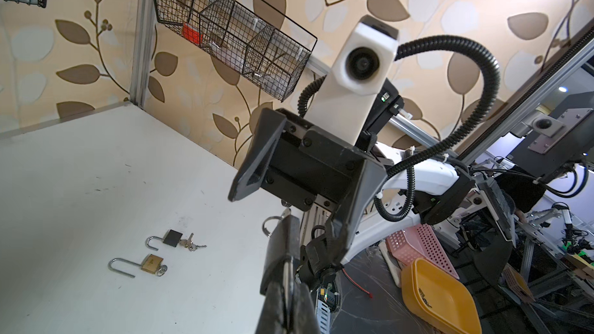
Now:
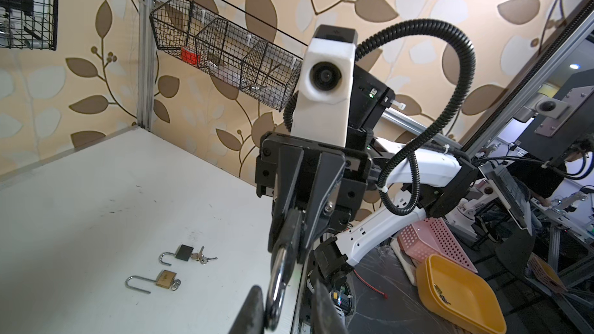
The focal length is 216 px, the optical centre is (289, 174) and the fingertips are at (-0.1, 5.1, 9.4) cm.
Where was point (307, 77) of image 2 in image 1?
[344, 62]
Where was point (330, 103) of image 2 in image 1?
[359, 93]
